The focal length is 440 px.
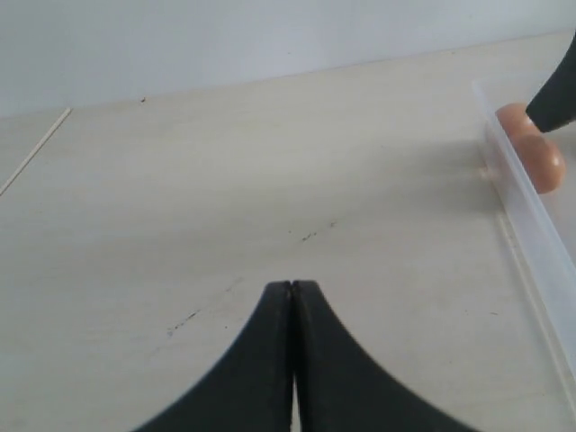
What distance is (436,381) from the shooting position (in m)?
0.259

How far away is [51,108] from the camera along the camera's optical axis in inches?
27.02

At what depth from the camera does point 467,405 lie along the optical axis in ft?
0.806

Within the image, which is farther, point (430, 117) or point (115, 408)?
point (430, 117)

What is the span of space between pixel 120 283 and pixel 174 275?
0.045 meters

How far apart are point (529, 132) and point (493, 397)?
22.7 cm

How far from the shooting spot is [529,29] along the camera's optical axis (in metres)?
0.633

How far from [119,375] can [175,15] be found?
48.1 centimetres

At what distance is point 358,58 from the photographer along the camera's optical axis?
0.644 metres

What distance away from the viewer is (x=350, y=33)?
2.048ft

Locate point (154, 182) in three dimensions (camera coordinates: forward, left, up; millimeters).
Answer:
(480, 143, 15)

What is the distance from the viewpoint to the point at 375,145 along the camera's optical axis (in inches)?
18.57

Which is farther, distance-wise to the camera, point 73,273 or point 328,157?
point 328,157

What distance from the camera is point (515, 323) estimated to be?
0.282 meters

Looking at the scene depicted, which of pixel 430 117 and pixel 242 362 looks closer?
pixel 242 362

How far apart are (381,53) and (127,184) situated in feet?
1.302

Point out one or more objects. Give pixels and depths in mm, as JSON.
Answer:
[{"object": "box wall", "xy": [526, 226], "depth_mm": 322}]

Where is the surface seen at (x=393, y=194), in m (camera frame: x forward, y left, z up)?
(0.401, -0.097, 0.001)
